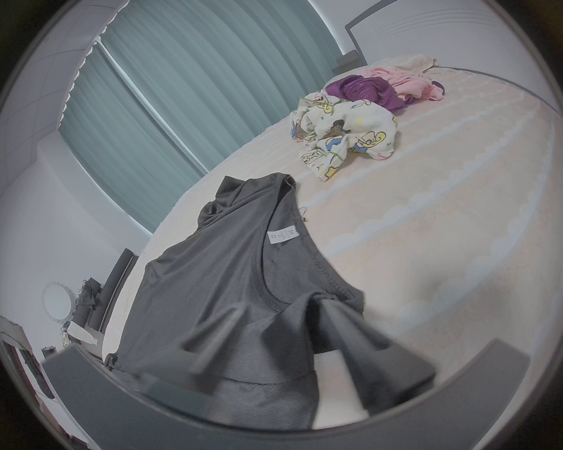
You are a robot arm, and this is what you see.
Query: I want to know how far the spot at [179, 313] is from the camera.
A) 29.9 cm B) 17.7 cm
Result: B
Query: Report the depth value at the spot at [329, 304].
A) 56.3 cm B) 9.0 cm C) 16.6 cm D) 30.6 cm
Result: B
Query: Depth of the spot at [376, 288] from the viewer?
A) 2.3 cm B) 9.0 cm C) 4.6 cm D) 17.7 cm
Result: B
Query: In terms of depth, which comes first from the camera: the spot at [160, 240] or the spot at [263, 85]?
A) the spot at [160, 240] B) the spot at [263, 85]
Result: A
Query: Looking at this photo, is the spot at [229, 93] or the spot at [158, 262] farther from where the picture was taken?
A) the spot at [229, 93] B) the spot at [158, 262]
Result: A
